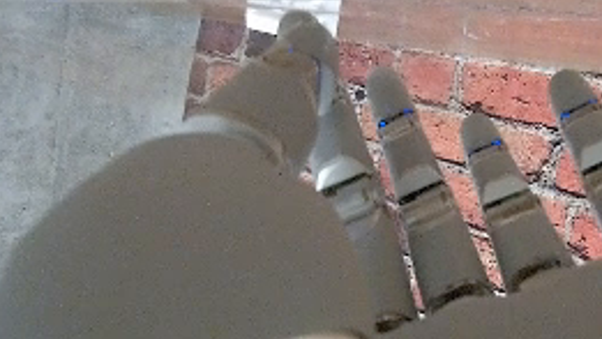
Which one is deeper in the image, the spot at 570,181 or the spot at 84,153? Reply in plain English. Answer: Between the spot at 570,181 and the spot at 84,153, the one that lies farther from the camera is the spot at 84,153.
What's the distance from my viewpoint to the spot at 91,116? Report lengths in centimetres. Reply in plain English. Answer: The spot at 91,116 sits 93.1cm from the camera.
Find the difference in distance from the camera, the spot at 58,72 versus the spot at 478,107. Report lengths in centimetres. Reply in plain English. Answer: Behind the spot at 478,107, at a greater camera distance, sits the spot at 58,72, by 23.6cm.
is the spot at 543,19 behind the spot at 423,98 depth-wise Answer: no
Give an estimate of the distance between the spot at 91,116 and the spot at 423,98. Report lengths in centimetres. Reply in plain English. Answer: Going straight from the spot at 91,116 to the spot at 423,98 covers 55.8cm.
